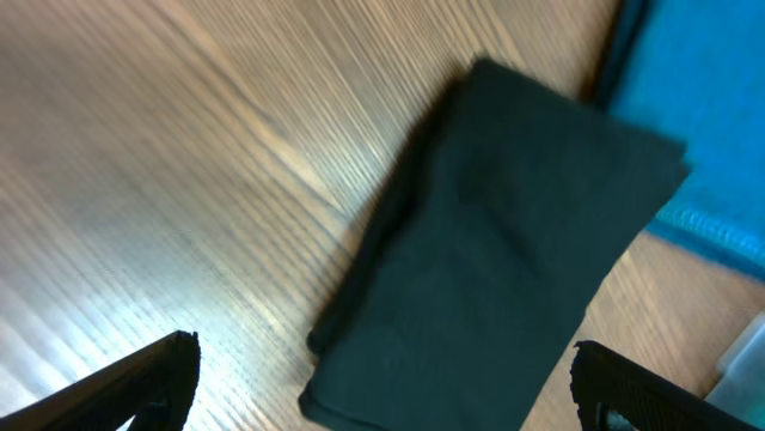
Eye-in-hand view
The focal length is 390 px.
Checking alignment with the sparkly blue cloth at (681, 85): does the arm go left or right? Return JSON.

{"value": "right"}

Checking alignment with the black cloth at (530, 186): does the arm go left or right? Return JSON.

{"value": "right"}

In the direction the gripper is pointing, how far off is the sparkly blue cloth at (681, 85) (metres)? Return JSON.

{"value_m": 0.19}

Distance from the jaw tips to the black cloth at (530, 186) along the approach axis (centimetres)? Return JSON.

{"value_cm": 13}

